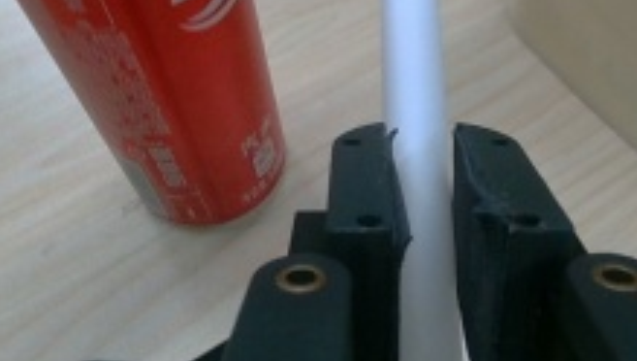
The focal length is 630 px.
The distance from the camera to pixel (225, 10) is 15.7 centimetres.
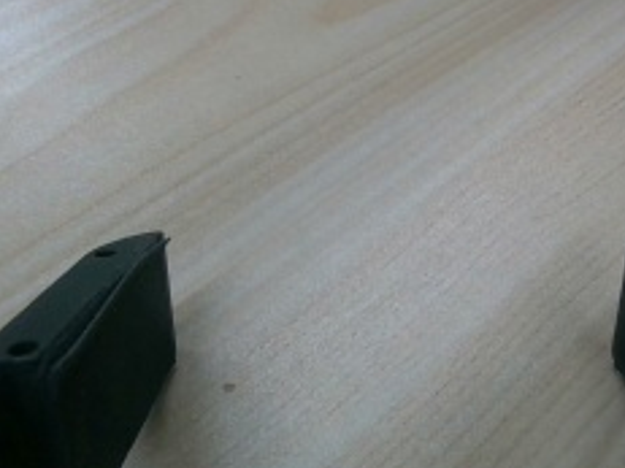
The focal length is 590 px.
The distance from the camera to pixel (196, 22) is 14.5 centimetres.
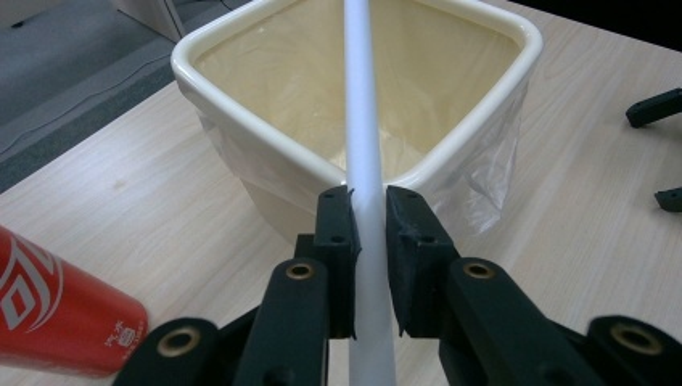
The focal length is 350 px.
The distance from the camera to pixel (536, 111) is 35.7 centimetres.
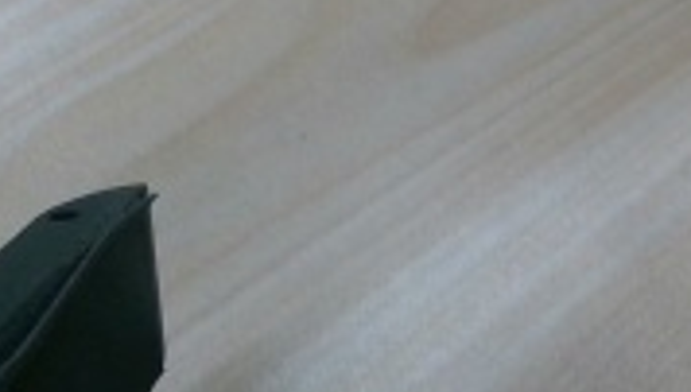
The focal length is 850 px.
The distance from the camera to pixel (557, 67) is 14.8 centimetres.
